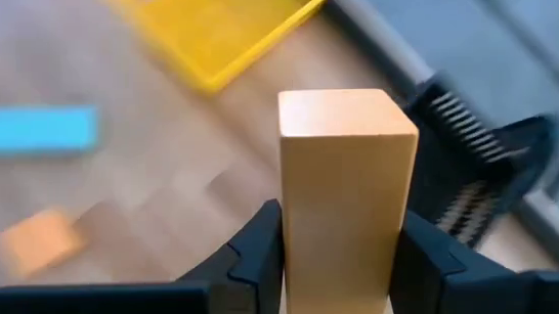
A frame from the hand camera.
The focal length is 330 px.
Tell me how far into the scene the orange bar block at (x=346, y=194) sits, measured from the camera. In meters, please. 0.077 m
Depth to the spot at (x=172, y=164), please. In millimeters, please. 265 mm
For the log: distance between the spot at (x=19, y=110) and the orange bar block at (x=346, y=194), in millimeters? 275 mm
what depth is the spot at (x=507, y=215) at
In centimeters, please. 30.7 cm
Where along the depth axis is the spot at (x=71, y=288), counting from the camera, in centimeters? 3.7 cm
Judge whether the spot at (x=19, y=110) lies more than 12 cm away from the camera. Yes
